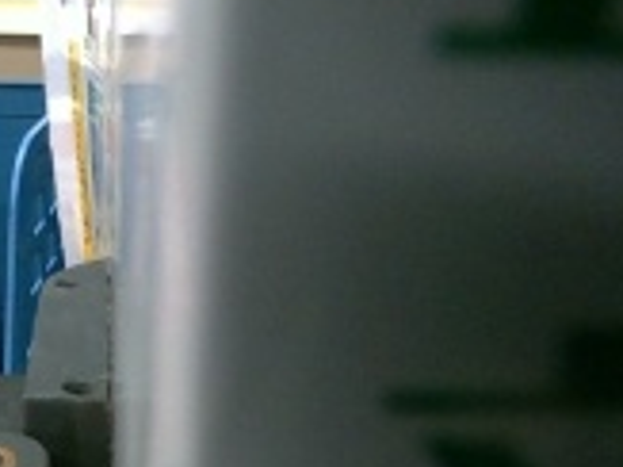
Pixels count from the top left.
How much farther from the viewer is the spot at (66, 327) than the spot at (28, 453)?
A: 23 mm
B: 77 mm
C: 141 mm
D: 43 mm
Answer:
A
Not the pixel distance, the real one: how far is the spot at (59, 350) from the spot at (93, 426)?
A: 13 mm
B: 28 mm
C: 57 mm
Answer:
A
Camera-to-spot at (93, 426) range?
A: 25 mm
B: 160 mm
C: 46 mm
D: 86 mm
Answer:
D
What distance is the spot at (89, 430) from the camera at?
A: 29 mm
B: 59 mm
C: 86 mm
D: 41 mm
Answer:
C
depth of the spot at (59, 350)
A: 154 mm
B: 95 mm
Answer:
B
